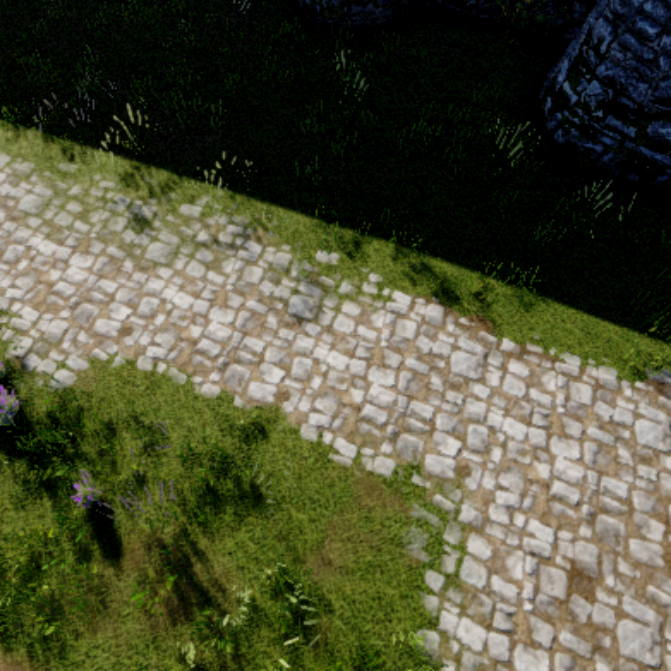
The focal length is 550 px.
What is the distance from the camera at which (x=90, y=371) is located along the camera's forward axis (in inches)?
326

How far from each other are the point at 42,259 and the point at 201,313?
311 centimetres

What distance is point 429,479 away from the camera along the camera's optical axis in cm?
805

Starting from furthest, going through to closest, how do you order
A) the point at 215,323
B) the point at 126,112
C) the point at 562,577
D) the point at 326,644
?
1. the point at 126,112
2. the point at 215,323
3. the point at 562,577
4. the point at 326,644

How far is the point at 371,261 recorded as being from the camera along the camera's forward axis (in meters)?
9.73

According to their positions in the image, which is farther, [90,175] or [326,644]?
[90,175]

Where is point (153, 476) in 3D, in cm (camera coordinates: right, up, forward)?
(-256, -193, 766)

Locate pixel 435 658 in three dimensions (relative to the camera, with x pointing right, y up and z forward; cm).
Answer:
(114, -380, 708)

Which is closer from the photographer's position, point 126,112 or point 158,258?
point 158,258

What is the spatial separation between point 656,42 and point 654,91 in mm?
907

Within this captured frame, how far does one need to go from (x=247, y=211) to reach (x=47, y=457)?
5323 millimetres

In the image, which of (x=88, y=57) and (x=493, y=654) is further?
(x=88, y=57)

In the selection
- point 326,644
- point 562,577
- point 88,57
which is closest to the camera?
point 326,644

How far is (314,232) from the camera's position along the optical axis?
9945mm

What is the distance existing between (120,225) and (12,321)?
2.50 metres

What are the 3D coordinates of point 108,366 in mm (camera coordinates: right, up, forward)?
(-3558, -459, 8360)

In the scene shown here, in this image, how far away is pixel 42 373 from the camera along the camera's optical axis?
26.8ft

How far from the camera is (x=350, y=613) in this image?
7.19m

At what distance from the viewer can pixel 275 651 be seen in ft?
22.7

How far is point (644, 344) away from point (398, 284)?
405 centimetres

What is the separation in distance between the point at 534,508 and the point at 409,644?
2.45m

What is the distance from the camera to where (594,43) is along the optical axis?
34.7 ft

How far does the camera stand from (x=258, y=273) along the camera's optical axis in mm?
9475
